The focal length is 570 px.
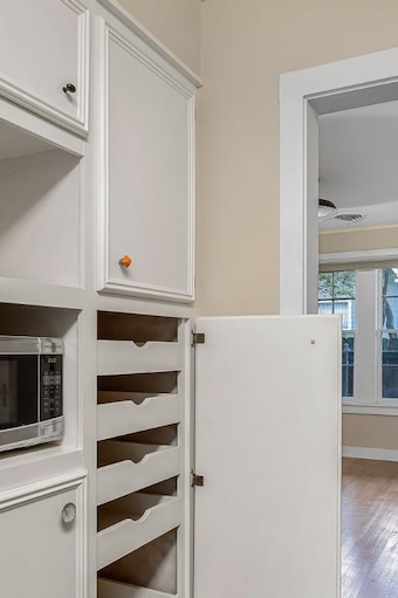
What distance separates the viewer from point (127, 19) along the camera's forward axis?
5.67ft

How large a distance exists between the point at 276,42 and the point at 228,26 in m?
0.22

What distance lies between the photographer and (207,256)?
2.14 m

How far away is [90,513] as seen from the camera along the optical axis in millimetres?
1491

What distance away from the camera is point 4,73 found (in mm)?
1306

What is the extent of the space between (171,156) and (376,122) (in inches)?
69.0

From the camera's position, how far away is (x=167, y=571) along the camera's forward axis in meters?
1.94

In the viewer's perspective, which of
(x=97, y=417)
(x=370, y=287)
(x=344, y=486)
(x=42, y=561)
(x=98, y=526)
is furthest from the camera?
(x=370, y=287)

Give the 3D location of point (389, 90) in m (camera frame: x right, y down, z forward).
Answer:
(0.64, -0.69, 1.93)

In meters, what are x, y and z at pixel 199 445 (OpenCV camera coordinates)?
(0.00, 0.52, 1.98)

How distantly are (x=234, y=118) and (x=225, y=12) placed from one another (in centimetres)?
42

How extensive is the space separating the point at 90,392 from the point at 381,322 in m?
5.11

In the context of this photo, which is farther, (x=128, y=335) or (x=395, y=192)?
(x=395, y=192)

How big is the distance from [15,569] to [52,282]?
717 millimetres

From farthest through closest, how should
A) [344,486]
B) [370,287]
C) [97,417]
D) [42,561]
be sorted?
1. [370,287]
2. [344,486]
3. [97,417]
4. [42,561]

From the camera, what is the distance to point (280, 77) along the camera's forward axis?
206cm

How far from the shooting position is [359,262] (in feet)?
20.0

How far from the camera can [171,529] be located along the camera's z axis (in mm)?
1898

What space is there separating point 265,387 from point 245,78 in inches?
44.6

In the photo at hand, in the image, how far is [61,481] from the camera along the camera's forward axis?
54.3 inches

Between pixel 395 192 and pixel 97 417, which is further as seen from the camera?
pixel 395 192

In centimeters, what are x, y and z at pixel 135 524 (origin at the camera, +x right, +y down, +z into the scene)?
(-20, 70, 170)

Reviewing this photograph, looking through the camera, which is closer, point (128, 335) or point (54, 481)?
point (54, 481)
